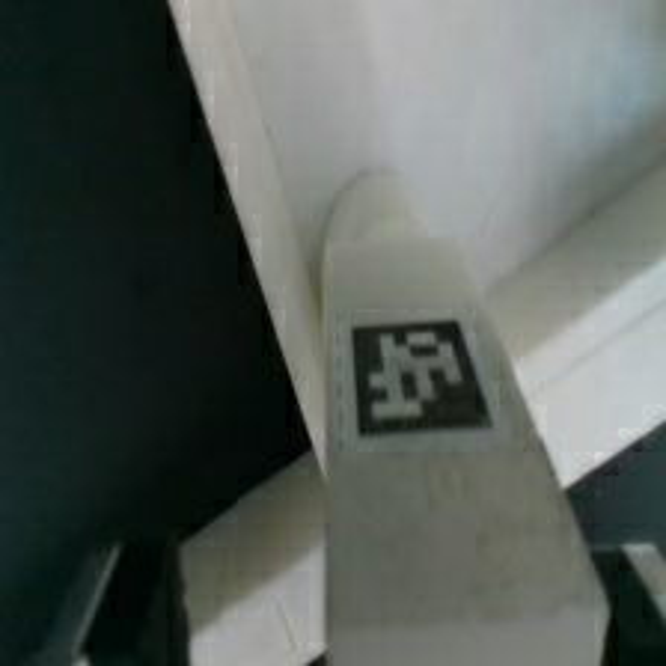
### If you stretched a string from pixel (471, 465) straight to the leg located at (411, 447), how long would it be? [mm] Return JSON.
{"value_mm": 9}

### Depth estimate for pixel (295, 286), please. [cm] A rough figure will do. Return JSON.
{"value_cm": 12}

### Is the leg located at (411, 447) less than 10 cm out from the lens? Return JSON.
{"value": true}

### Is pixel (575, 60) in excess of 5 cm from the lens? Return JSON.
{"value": true}

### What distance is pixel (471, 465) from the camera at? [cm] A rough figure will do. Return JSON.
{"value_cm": 7}

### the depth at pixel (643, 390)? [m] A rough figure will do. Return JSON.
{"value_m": 0.12}

